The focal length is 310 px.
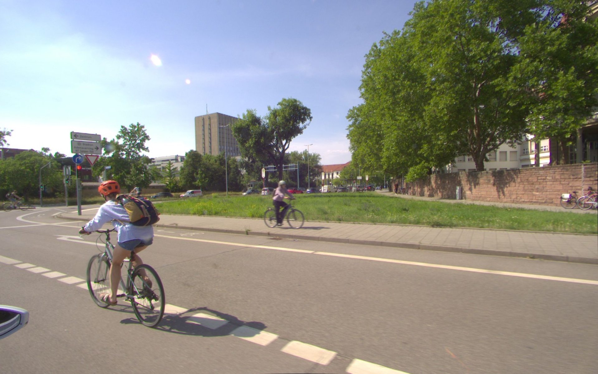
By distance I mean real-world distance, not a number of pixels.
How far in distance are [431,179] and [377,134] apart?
8.63 m

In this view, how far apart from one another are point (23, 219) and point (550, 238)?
2494 centimetres

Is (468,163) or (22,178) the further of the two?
(468,163)

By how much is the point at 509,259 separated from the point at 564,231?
369 cm

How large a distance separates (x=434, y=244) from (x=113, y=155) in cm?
6691

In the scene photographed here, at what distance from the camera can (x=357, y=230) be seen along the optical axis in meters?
10.6

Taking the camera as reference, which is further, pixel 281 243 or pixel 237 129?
pixel 237 129

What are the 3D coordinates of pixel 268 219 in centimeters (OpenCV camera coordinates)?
(-121, 100, 1184)

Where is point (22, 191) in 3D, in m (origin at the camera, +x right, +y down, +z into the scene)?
(-41.16, -0.22, 45.48)

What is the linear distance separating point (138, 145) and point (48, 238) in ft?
194

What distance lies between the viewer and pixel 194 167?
7652 cm

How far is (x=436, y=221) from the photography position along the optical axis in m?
10.5

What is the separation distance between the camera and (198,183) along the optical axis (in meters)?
65.3

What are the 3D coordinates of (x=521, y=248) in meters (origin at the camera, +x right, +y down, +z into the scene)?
(5.39, 1.29, 7.41)

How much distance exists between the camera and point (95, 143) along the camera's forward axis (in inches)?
809

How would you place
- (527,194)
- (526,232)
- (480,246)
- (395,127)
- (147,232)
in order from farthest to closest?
1. (395,127)
2. (527,194)
3. (526,232)
4. (480,246)
5. (147,232)

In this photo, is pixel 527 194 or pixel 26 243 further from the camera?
pixel 527 194

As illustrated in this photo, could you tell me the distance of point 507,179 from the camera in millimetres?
21201

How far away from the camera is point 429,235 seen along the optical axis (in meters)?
9.24

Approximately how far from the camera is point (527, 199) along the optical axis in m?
19.6

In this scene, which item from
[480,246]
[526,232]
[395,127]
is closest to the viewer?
[480,246]

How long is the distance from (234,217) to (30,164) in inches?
1936

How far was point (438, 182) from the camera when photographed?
3128 cm
